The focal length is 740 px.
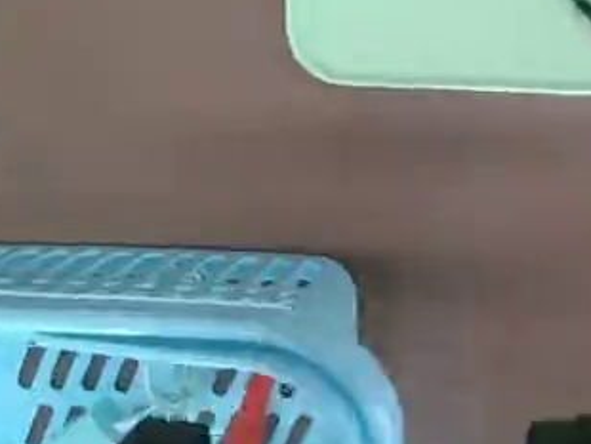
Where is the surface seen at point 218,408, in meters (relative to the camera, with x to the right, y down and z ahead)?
(-0.049, 0.124, 0.509)

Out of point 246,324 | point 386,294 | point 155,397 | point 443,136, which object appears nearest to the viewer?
point 246,324

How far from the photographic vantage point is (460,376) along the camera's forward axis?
47.2 cm

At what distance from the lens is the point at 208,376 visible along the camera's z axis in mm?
502

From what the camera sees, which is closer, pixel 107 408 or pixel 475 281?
pixel 475 281

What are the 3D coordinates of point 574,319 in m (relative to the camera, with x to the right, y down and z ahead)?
(0.177, 0.062, 0.448)

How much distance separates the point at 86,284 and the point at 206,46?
15.1 cm

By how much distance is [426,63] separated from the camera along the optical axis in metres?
0.421

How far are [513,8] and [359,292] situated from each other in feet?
0.644

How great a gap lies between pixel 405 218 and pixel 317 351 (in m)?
0.174

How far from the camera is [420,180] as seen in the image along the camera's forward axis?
1.447 ft

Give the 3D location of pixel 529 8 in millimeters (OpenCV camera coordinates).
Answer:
(133, -122, 403)

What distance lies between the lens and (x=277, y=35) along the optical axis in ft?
1.419

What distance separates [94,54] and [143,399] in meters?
0.224

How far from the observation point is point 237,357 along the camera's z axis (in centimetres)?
29.4

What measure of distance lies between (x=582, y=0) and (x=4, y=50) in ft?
1.109

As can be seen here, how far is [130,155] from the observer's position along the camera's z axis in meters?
0.468

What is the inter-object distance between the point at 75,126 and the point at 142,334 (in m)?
0.209

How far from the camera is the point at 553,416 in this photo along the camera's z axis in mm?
468

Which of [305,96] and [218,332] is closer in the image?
[218,332]

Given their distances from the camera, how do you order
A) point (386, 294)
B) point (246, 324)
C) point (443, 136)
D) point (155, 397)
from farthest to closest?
1. point (155, 397)
2. point (386, 294)
3. point (443, 136)
4. point (246, 324)

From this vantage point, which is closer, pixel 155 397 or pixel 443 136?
pixel 443 136

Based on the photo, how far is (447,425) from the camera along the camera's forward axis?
1.585 feet
